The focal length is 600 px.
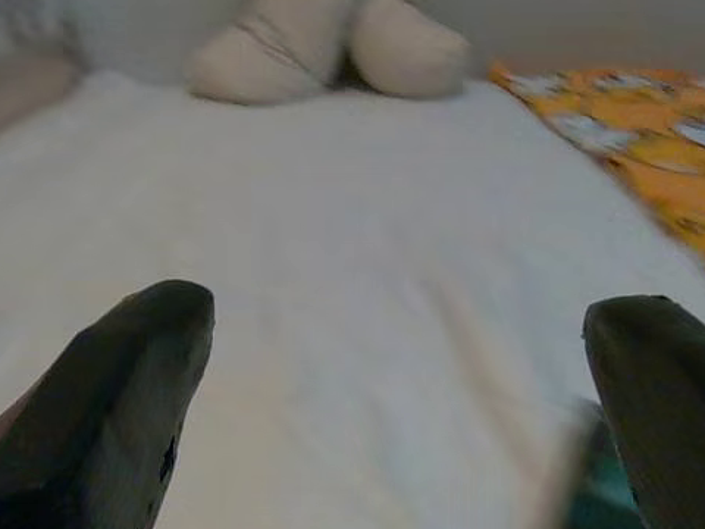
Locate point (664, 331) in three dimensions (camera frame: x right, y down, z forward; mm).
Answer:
(44, 9, 84)

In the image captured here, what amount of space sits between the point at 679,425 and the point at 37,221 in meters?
0.598

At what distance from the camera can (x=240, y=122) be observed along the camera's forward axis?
0.843 meters

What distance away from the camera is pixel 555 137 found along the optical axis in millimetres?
813

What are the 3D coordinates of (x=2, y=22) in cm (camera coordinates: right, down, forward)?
(-54.0, -37.3, 91.6)

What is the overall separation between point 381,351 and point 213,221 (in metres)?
0.249

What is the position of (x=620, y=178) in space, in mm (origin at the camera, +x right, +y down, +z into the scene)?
(303, -97, 679)

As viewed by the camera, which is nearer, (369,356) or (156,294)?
(156,294)

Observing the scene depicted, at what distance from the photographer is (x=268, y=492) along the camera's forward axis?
11.66 inches

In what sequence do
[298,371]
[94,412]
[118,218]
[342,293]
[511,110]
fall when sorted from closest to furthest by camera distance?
[94,412] → [298,371] → [342,293] → [118,218] → [511,110]

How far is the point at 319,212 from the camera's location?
0.592 metres

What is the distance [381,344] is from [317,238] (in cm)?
16.6

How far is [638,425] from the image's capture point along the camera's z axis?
86 mm

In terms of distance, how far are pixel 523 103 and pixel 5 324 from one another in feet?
2.601

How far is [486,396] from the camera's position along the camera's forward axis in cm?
36.2

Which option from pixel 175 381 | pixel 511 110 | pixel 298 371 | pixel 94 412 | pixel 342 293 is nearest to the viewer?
pixel 94 412

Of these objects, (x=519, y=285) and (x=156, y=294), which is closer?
(x=156, y=294)

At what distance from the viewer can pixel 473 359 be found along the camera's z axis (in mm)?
392

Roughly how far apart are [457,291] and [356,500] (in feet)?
0.694

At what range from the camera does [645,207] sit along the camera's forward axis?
1.997 feet

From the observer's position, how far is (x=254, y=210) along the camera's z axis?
0.594 metres

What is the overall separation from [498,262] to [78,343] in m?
0.458

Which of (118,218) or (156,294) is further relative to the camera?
(118,218)
